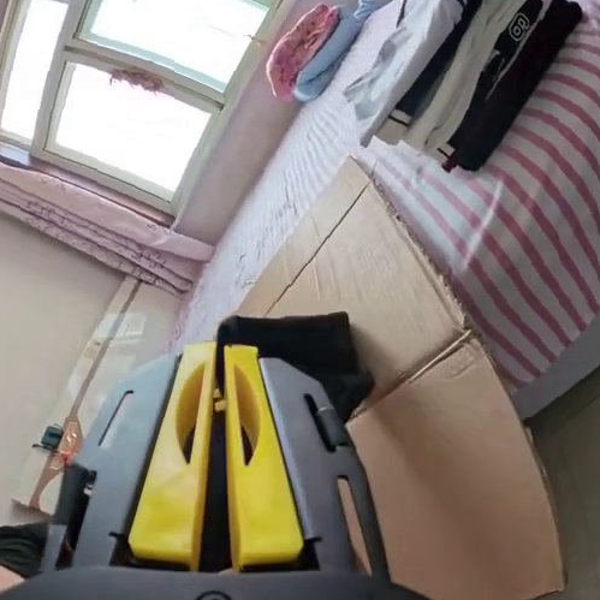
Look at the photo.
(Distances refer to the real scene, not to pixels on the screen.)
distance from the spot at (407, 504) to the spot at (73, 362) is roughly 7 feet
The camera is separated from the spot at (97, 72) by 7 feet.
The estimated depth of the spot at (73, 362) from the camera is 6 feet.
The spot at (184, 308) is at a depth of 8 feet.
